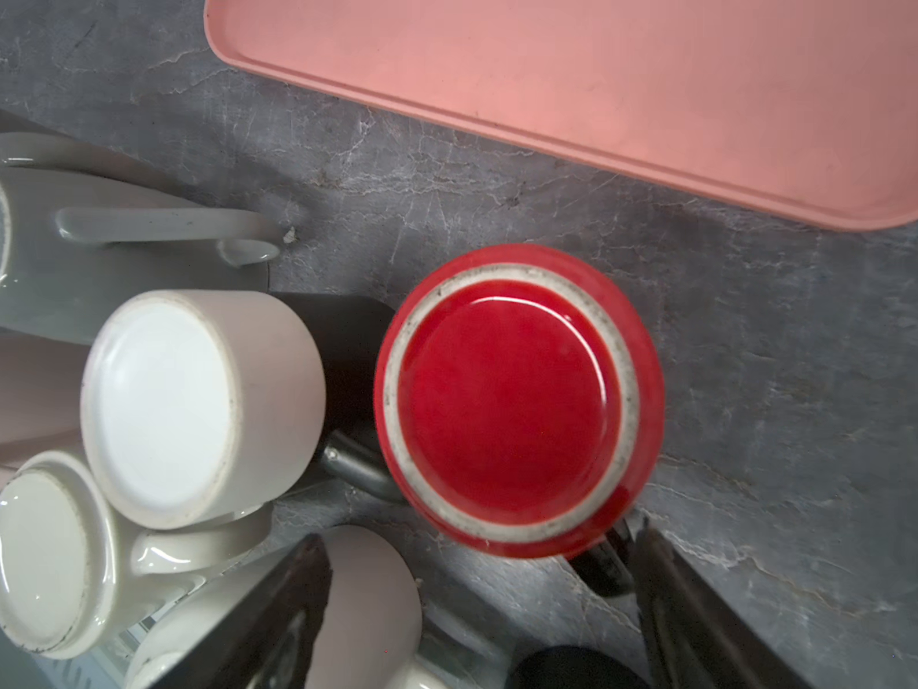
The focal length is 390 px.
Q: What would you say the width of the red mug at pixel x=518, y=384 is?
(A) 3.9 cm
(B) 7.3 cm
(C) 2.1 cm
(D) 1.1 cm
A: B
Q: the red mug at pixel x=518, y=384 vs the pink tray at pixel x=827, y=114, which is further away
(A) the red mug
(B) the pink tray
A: B
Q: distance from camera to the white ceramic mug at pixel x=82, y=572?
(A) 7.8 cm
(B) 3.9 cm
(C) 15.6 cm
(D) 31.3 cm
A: C
